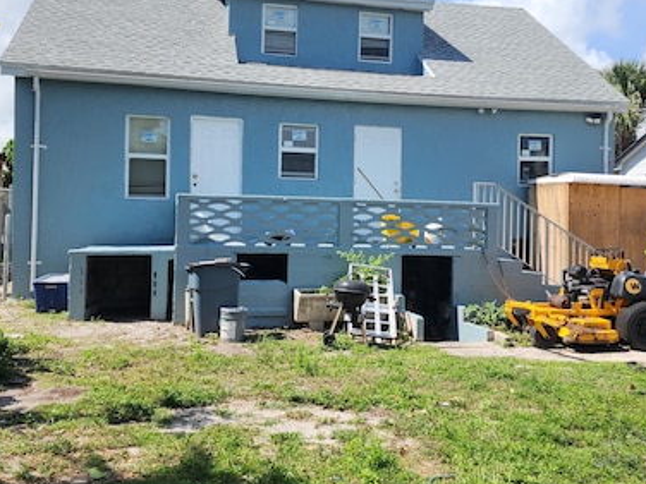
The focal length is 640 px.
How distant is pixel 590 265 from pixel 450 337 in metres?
2.60

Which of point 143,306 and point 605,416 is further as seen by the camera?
point 143,306

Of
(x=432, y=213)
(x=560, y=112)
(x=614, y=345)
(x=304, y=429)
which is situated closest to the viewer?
(x=304, y=429)

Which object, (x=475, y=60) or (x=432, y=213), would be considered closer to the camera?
(x=432, y=213)

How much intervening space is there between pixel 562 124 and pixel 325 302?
6966 millimetres

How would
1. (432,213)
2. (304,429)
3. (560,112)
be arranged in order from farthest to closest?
(560,112)
(432,213)
(304,429)

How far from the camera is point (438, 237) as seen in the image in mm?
10666

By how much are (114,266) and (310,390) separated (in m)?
6.47

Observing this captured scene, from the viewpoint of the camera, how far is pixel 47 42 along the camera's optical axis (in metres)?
11.7

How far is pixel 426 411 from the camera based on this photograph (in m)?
5.56

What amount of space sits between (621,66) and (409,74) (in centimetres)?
1267

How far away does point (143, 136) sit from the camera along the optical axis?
11.9 m

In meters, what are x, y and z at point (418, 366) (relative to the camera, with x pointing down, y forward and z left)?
(1.41, 7.26, -1.09)

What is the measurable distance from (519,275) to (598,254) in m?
1.29

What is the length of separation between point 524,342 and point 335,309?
2773 millimetres

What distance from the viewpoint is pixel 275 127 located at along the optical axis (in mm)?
12369

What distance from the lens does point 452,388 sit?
633 cm

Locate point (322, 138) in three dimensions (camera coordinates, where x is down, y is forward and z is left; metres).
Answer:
(-2.05, 12.55, 0.01)

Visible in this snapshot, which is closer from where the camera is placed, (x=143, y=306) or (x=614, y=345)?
(x=614, y=345)

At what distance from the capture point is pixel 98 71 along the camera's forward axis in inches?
442

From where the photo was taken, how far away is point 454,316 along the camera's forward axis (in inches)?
415

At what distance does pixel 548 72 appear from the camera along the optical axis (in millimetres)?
13952

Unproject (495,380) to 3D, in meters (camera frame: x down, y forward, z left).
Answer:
(1.45, 6.69, -1.81)
